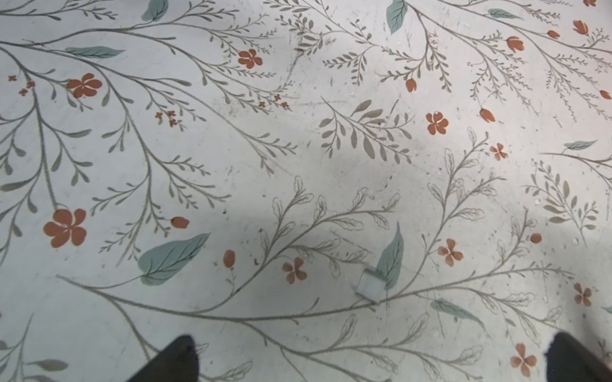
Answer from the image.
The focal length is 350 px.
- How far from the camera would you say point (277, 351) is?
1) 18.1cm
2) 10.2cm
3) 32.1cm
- 1)
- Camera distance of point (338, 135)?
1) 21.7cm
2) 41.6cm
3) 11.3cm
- 1)
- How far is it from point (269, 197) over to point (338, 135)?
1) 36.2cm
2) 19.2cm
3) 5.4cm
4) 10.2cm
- 3)
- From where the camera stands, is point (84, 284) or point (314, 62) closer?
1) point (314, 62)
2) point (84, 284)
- 2)
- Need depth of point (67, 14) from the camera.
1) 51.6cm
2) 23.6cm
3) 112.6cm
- 2)
